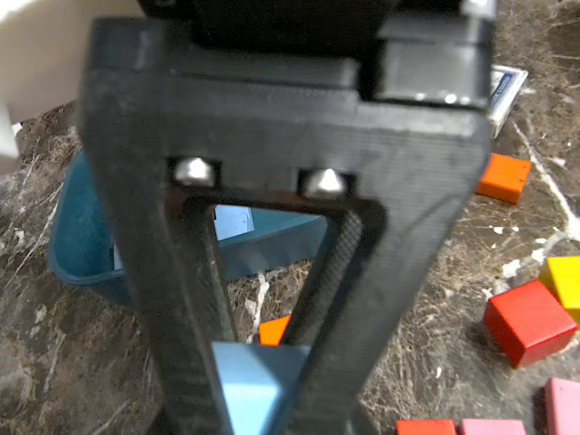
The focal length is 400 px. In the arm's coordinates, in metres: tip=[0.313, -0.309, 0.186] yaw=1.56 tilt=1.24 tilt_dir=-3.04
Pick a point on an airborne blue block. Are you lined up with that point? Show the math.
Airborne blue block: at (252, 395)
Spot straight below the gripper: (254, 402)
Error right in the picture ≈ 0.008 m
Error up in the picture ≈ -0.006 m
Picture right, in the arm's axes = (cos(yaw), sin(yaw)) = (cos(1.56), sin(1.56)) = (0.011, 1.000)
Picture up, in the arm's axes = (-sin(yaw), cos(yaw)) = (-1.000, 0.011)
Move = error right × picture right + error up × picture up = 0.008 × (0.011, 1.000) + (-0.006) × (-1.000, 0.011) = (0.006, 0.008) m
Target = tip + move = (0.313, -0.309) + (0.006, 0.008) = (0.319, -0.301) m
Distance to move = √(0.006² + 0.008²) = 0.010 m
Lined up (within 0.02 m)? 0.010 < 0.02, so yes
